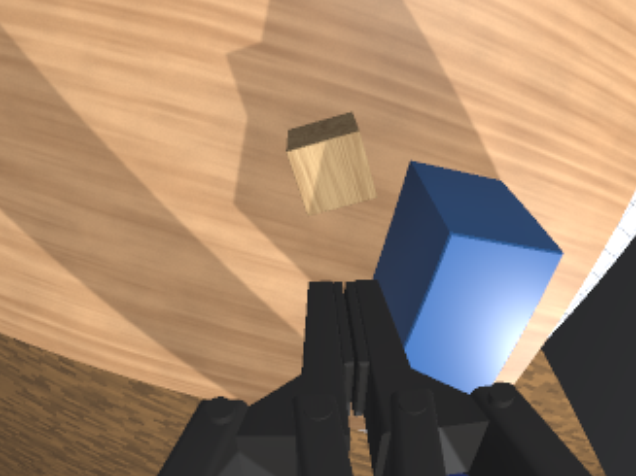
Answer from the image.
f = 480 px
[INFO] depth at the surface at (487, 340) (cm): 19.6
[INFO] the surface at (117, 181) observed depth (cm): 23.4
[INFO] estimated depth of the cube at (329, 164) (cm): 19.9
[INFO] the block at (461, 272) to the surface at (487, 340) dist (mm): 40
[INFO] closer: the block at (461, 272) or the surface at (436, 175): block at (461, 272)
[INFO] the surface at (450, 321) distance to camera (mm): 189
